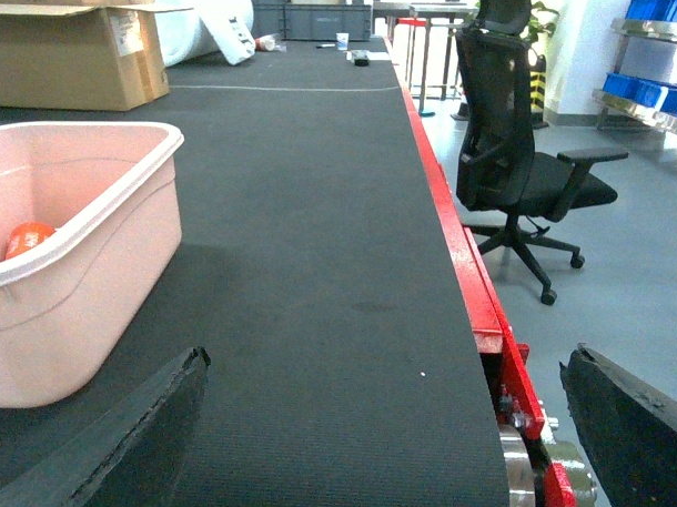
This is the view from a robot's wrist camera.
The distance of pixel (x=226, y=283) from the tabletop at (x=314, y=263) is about 11 cm.
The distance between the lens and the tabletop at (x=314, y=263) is 54 cm.
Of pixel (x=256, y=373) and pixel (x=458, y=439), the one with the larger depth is pixel (x=256, y=373).
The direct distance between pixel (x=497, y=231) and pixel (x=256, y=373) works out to 176 cm.
